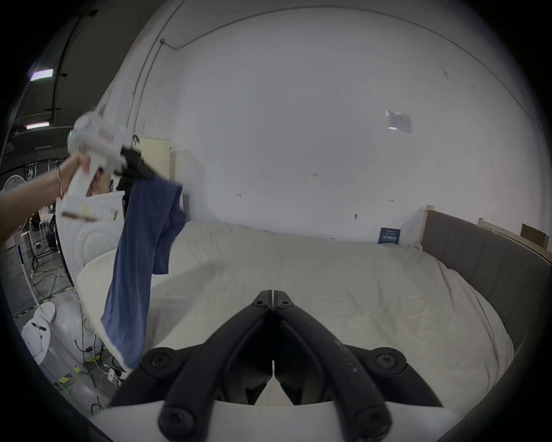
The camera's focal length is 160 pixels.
Q: Is it the case that the spot at pixel (x=337, y=110) is closer to the camera than the spot at pixel (x=174, y=132)?
1: No
2: Yes
A: 2
Q: Depth reading at the spot at pixel (x=305, y=146)?
1: 2.585 m
2: 3.860 m
3: 1.159 m
4: 1.731 m
A: 3
Q: depth from camera for the spot at pixel (x=396, y=170)
1: 0.981 m
2: 1.660 m
3: 0.579 m
4: 0.342 m
A: 1
Q: What's the as-the-crow-flies distance from the spot at pixel (x=305, y=146) to the spot at pixel (x=396, y=170)?
1: 0.445 m
2: 0.269 m
3: 0.735 m
4: 0.163 m
A: 3
Q: I want the one farther from the camera, the spot at pixel (x=261, y=242) or the spot at pixel (x=305, y=201).
1: the spot at pixel (x=261, y=242)
2: the spot at pixel (x=305, y=201)
A: 2
Q: I'd like the distance from the camera to the spot at pixel (x=256, y=223).
1: 1.404 m
2: 0.727 m
A: 1
